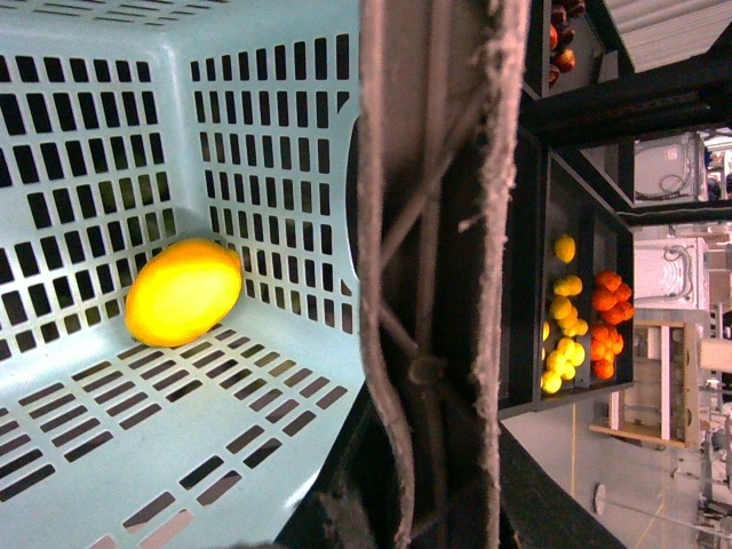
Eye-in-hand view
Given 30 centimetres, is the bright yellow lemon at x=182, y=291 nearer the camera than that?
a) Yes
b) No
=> a
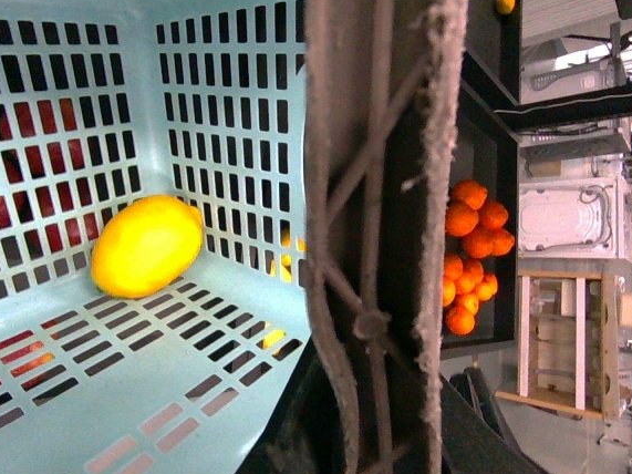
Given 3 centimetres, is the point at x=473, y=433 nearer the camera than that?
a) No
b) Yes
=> a
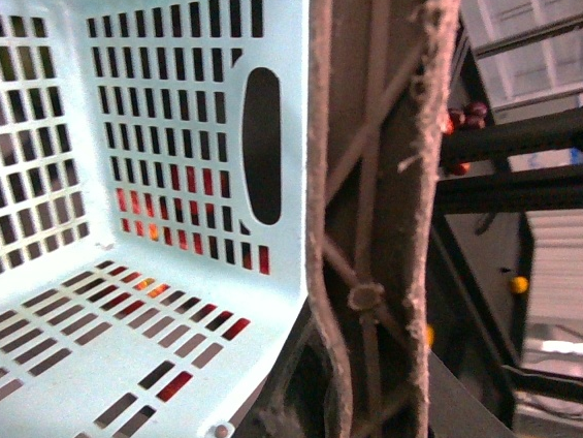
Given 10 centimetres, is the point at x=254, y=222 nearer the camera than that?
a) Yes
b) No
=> b
